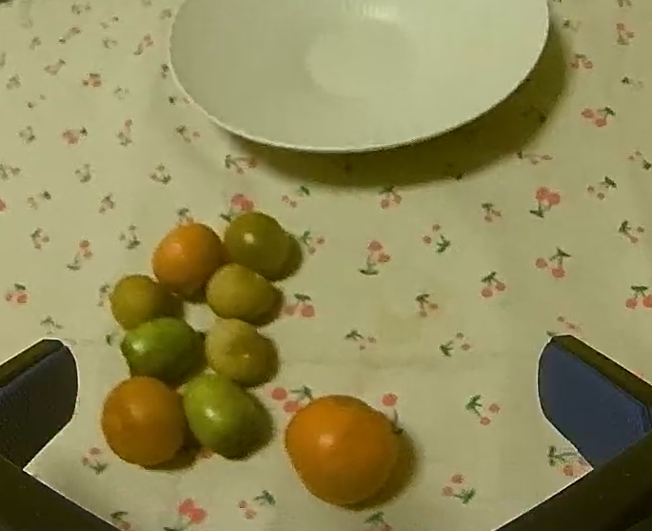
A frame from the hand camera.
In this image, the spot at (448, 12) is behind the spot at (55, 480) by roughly 0.112 metres.
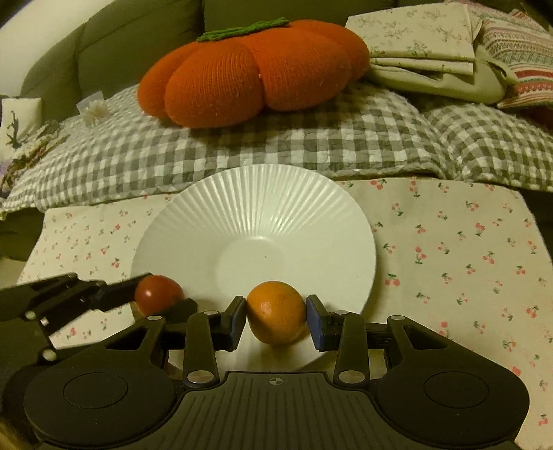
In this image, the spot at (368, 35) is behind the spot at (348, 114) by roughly 0.078 metres.
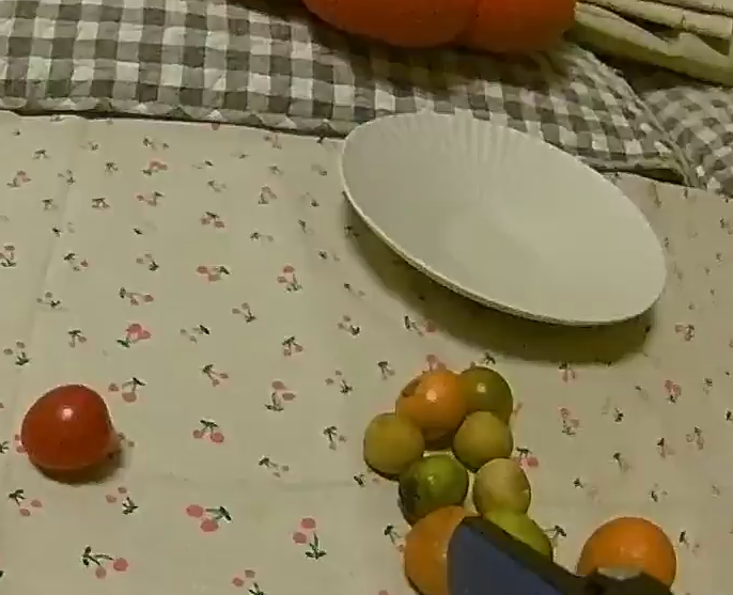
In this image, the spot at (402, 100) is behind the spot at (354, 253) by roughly 0.112 metres.
